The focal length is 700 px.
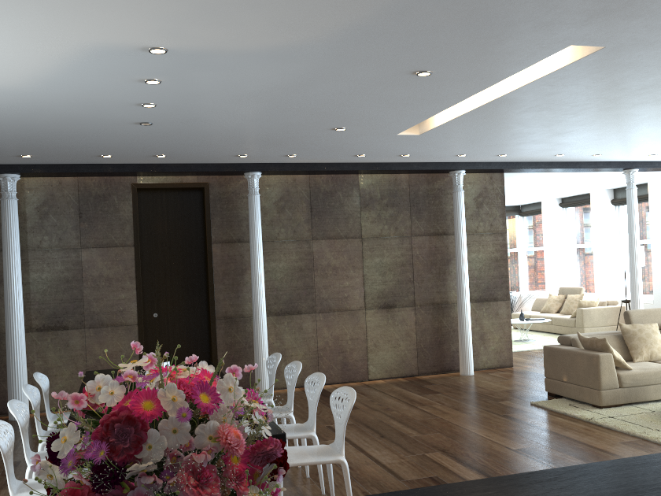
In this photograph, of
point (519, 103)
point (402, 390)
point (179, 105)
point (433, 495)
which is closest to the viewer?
point (433, 495)

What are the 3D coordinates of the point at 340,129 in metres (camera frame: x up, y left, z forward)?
(1.18, -0.10, 6.99)

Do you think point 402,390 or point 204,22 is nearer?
point 204,22

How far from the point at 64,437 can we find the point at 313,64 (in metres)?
3.78

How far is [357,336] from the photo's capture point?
9711mm

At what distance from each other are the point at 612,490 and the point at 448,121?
5.25 m

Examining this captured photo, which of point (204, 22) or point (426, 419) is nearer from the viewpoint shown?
point (204, 22)

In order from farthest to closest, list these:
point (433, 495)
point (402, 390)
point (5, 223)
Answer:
point (402, 390) → point (5, 223) → point (433, 495)

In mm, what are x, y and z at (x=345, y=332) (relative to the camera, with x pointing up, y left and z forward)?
(-1174, -202, 9661)

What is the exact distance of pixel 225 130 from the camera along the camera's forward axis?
6779 mm

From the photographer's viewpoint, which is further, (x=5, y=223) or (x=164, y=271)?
(x=164, y=271)

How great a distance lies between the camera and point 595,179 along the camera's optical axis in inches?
513

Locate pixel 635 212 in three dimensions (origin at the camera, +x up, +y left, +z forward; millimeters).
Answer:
(547, -4670, 10759)

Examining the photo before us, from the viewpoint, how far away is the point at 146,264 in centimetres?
915

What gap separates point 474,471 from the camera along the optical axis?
5.36 metres

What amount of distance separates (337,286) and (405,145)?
7.92ft

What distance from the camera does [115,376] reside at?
6237 mm

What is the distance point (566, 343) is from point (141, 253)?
5.42 meters

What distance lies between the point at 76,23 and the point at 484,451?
451 cm

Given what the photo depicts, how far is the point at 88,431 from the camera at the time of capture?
1.44 metres

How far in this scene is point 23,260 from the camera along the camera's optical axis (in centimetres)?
851

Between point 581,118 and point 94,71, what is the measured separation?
4.76 metres

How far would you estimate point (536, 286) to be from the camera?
18.1 metres
